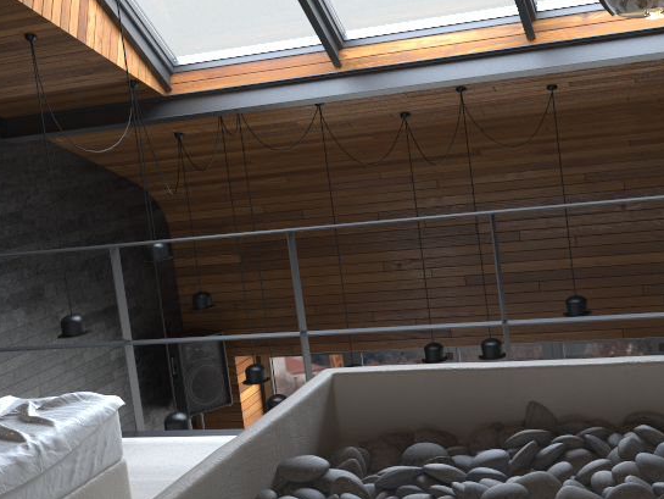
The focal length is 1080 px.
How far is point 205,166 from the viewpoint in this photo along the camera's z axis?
9.31 metres

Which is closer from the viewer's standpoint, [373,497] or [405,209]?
[373,497]

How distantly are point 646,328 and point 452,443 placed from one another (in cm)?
600

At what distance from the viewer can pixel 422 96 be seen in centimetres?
761

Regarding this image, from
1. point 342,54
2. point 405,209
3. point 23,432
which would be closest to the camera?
point 23,432

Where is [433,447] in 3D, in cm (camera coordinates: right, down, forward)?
(29, 57, 317)

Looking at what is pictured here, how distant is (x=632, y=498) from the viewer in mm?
2533

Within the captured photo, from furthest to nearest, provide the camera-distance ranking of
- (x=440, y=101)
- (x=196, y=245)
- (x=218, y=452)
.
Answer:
(x=196, y=245)
(x=440, y=101)
(x=218, y=452)

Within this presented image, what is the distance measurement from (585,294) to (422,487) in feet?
21.1

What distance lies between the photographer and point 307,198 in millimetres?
9698

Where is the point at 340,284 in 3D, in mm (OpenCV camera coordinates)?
(79, 316, 9800)

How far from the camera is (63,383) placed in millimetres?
8637

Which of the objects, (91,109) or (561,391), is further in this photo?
(91,109)

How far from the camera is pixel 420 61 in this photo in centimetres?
696

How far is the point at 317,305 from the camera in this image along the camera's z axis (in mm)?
9916

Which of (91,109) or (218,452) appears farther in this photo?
(91,109)

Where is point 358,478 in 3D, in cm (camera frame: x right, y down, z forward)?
(8, 63, 303)

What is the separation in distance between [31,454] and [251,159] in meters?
6.25

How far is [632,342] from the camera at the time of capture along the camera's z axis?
371 inches

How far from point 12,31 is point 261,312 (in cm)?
423

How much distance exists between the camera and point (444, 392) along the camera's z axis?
3.38 metres

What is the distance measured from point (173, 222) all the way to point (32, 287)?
7.09 feet

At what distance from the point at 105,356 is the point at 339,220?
7.68ft
